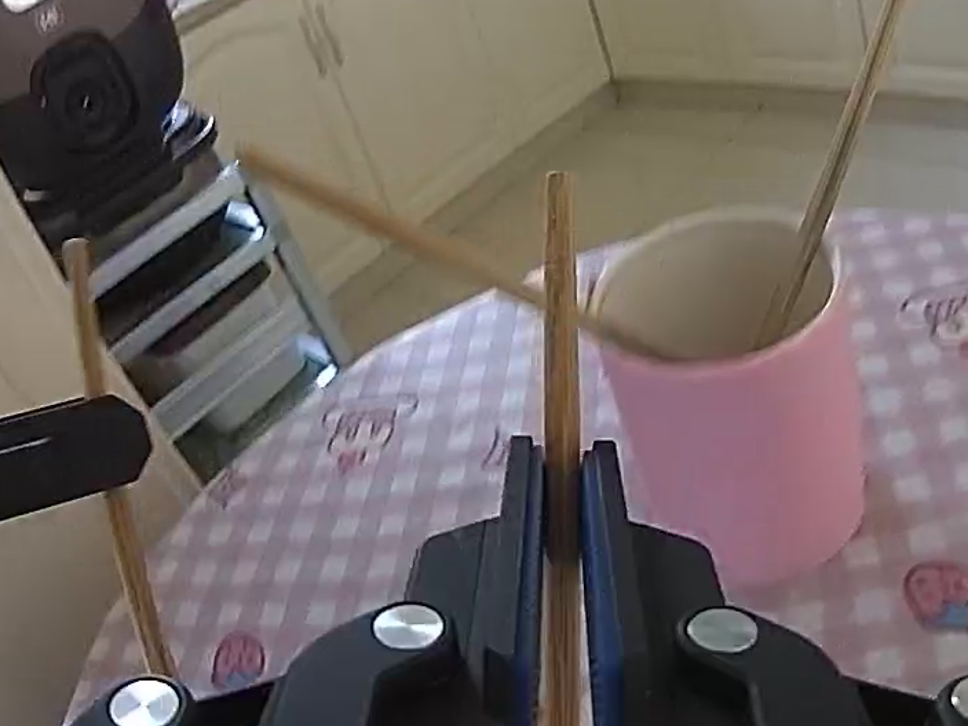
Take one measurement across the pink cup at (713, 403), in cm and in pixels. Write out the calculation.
True size: about 7.2 cm
Endpoints: (623, 421), (855, 375)
Size in pixels = sqrt((855 - 623)^2 + (421 - 375)^2) = 237 px
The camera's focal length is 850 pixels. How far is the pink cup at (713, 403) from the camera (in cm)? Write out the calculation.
Distance from the camera = focal length * true size / size in pixels = 850 * 7.2 / 237 = 25.8 cm
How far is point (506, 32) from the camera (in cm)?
209.9
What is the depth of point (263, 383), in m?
1.067
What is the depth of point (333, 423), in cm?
42.6
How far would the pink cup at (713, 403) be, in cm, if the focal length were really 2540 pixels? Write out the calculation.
Distance from the camera = focal length * true size / size in pixels = 2540 * 7.2 / 237 = 77.2 cm
